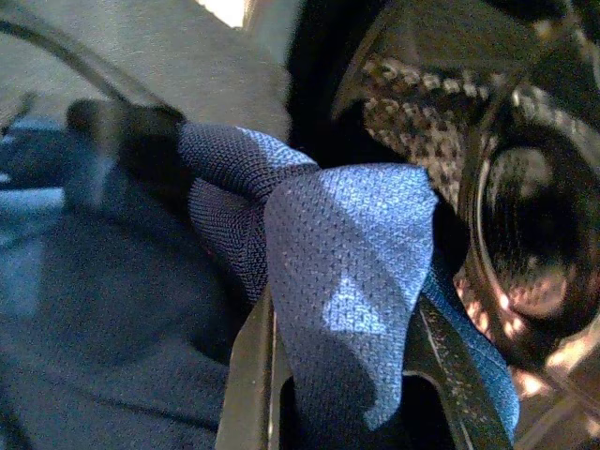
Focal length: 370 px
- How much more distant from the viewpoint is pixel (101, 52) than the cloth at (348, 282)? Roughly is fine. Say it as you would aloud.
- eleven centimetres
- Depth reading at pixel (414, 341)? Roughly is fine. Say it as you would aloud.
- seven centimetres
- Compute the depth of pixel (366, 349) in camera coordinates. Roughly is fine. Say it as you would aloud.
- six centimetres
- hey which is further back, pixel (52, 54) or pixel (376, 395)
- pixel (52, 54)
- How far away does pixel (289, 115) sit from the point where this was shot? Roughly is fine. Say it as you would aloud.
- twenty-one centimetres
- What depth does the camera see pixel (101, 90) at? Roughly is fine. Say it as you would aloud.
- eighteen centimetres
